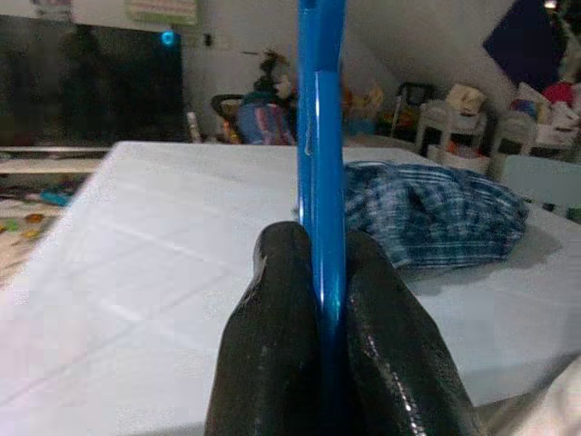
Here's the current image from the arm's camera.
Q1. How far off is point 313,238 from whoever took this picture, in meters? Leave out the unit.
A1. 0.075

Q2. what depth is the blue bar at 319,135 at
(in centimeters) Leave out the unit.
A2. 8.2

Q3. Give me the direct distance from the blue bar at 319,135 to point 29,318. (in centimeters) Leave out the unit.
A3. 33.3

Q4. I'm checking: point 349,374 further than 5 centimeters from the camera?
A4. yep

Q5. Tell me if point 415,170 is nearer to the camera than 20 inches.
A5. yep

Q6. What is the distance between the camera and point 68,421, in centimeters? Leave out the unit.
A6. 22.5

